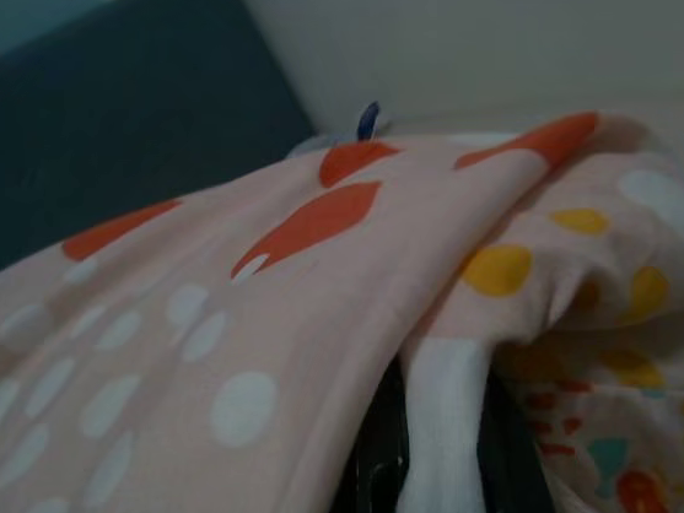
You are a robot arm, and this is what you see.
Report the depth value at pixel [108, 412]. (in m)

0.115

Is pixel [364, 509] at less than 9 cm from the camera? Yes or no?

yes

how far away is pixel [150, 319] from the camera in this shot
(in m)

0.142

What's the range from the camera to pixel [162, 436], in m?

0.087

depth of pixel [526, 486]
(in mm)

64

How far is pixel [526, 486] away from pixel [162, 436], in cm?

5.9

